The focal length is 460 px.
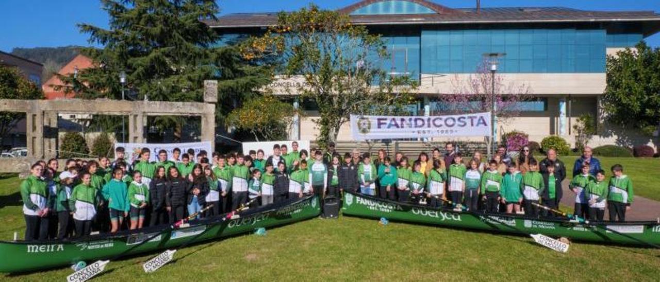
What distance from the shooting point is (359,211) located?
1094 centimetres

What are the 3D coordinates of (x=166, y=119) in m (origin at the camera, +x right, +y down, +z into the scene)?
(-9.18, -1.23, 25.75)

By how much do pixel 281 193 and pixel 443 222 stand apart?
12.6 ft

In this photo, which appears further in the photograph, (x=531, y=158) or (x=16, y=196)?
(x=16, y=196)

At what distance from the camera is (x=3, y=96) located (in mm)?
26797

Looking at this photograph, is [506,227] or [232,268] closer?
[232,268]

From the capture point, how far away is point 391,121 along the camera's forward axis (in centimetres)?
1458

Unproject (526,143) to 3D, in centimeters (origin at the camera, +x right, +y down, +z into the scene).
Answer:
(1284, 15, 2988)

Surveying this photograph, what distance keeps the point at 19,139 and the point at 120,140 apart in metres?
22.7

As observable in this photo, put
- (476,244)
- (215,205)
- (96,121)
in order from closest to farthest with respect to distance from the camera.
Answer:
1. (476,244)
2. (215,205)
3. (96,121)

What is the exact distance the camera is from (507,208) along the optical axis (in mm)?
9914

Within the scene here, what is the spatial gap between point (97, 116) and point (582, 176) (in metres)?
25.6

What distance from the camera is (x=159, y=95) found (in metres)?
25.2

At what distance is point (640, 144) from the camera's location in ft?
117

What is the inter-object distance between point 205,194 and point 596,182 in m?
8.01

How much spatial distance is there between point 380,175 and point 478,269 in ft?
15.0

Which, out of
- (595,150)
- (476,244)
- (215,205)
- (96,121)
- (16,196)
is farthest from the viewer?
(595,150)

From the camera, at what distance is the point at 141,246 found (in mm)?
7812

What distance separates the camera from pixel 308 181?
11.1m

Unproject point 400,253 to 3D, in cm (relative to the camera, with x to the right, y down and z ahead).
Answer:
(125, 199, 809)

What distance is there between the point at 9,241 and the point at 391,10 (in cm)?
4011

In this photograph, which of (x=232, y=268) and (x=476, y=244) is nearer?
(x=232, y=268)

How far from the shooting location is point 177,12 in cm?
2712
